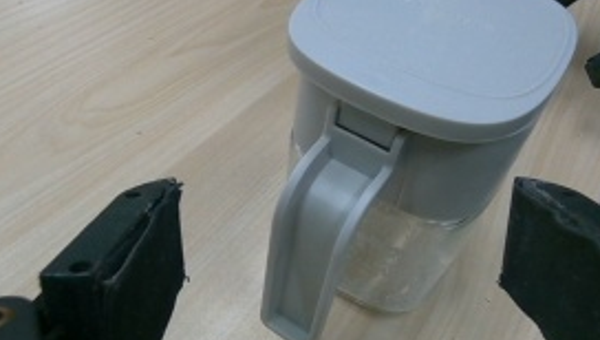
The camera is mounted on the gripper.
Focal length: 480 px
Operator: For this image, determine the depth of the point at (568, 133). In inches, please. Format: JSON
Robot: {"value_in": 11.5}
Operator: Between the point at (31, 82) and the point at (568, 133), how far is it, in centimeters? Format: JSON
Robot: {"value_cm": 32.0}
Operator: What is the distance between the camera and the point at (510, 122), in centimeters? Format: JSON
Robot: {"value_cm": 11.8}
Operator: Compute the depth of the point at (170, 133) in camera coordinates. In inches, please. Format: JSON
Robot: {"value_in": 10.1}
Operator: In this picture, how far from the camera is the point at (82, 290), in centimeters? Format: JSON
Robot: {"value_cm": 6.6}
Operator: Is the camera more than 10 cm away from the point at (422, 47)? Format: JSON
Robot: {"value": true}
